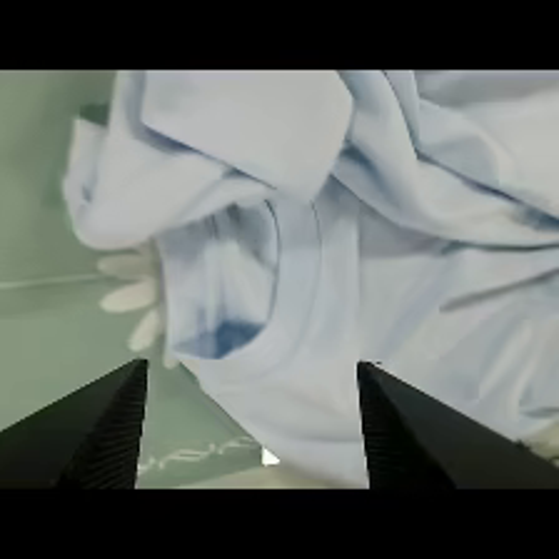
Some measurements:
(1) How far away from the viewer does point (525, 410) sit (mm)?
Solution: Its depth is about 444 millimetres.
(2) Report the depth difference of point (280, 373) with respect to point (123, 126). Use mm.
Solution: About 68 millimetres further away.
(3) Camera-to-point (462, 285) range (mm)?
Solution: Approximately 393 millimetres.
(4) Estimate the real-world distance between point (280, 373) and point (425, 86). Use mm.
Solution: ~189 millimetres
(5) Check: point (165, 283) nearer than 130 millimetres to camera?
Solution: no
